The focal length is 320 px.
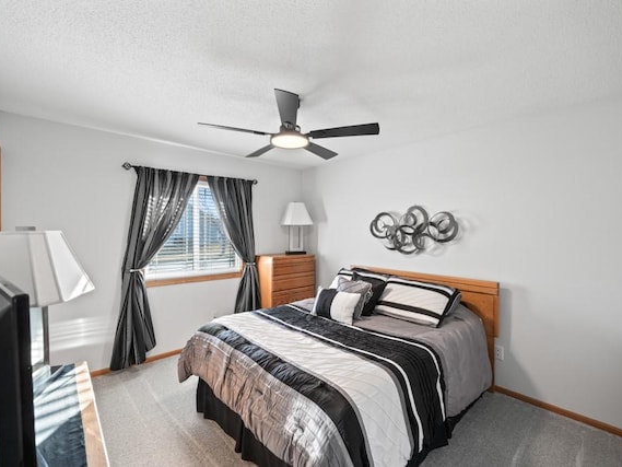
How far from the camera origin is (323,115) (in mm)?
2663

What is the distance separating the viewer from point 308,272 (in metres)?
4.54

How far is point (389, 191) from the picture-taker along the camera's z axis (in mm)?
3737

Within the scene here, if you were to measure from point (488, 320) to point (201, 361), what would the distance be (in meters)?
2.48

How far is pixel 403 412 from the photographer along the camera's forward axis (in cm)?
178

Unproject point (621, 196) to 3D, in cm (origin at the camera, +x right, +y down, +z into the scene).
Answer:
(222, -27, 232)

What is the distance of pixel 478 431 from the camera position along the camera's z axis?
2346 mm

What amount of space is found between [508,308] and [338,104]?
2.31 metres

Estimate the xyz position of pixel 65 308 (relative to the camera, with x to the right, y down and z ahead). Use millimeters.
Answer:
(-2317, 710, 2926)

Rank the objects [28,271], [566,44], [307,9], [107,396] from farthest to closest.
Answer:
[107,396] → [566,44] → [307,9] → [28,271]

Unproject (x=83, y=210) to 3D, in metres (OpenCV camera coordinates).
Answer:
(-2.21, -0.22, 3.02)

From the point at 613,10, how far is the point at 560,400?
269 centimetres

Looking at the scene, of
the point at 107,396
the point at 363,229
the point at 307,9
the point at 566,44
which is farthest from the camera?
the point at 363,229

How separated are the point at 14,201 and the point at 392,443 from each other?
345 centimetres

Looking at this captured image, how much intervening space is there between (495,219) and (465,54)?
1637 millimetres

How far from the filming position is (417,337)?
94.1 inches

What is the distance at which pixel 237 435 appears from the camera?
2083 millimetres

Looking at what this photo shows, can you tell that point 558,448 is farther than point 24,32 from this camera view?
Yes

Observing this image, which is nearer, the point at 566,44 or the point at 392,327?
the point at 566,44

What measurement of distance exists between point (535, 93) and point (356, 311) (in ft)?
7.06

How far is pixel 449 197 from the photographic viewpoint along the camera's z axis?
3221 mm

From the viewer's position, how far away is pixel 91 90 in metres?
2.21
